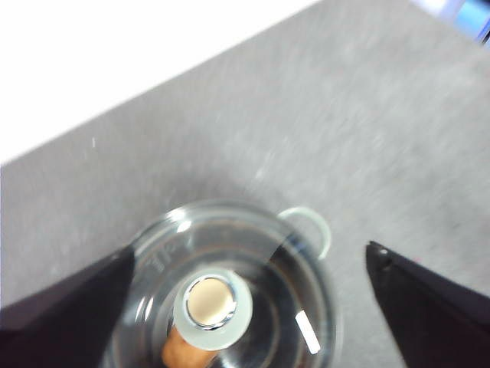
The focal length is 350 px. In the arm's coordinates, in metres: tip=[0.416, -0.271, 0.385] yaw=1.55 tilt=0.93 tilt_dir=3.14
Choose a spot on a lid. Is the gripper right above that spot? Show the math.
Lid: at (289, 313)
Going straight down, the gripper lands at: (256, 360)
Gap right in the picture ≈ 0.039 m
Gap up in the picture ≈ 0.044 m
Picture right, in the arm's axes = (cos(yaw), sin(yaw)) = (cos(1.55), sin(1.55)) = (0.021, 1.000)
Picture up, in the arm's axes = (-sin(yaw), cos(yaw)) = (-1.000, 0.021)
Move = gap right × picture right + gap up × picture up = 0.039 × (0.021, 1.000) + 0.044 × (-1.000, 0.021) = (-0.043, 0.040) m
Goal = tip + move = (0.416, -0.271) + (-0.043, 0.040) = (0.373, -0.231) m
Length of the move = √((-0.043)² + 0.040²) = 0.059 m
Lined up (within 0.02 m)? 0.059 ≥ 0.02, so no
